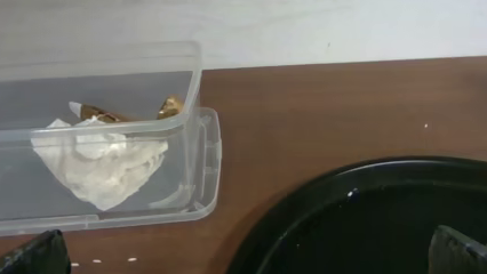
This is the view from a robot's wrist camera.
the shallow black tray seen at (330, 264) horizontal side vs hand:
Right.
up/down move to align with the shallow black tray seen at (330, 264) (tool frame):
Down by 6.0 in.
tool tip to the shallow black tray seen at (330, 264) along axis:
5.3 in.
